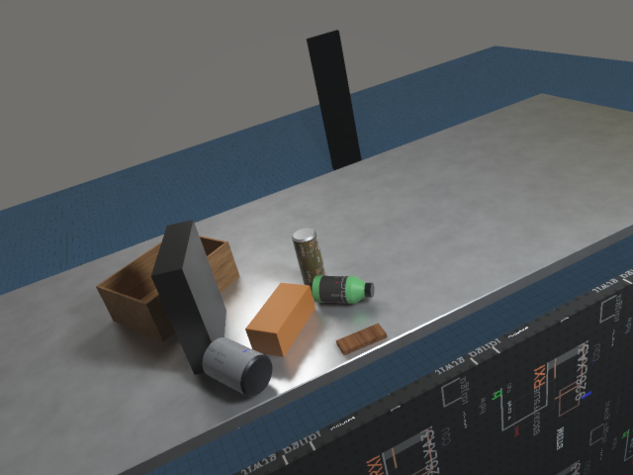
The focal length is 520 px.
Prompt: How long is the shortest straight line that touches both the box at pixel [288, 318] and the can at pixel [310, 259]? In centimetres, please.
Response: 4.8cm

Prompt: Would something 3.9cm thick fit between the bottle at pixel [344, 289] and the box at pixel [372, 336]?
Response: yes

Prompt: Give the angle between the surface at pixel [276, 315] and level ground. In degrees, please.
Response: 0°

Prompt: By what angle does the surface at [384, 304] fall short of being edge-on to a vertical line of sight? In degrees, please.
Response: 90°

